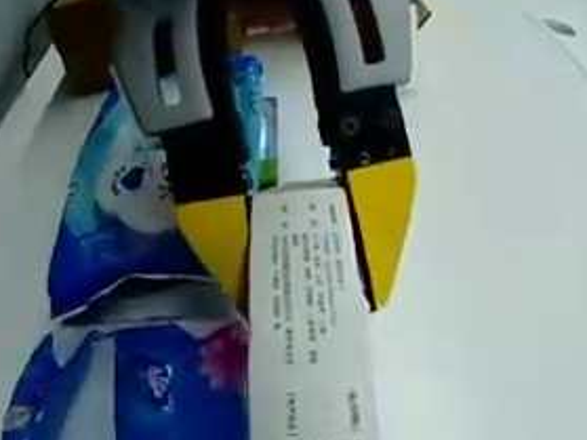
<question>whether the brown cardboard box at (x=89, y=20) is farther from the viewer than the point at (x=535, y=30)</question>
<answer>No</answer>
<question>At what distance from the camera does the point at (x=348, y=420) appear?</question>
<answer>About 0.088m</answer>
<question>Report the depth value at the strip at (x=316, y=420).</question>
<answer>About 0.088m</answer>
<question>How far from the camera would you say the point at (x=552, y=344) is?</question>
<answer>About 0.182m</answer>
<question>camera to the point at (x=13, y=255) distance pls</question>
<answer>About 0.245m</answer>
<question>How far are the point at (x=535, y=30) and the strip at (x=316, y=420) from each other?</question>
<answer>About 0.491m</answer>
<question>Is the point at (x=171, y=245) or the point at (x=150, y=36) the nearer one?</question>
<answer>The point at (x=150, y=36)</answer>
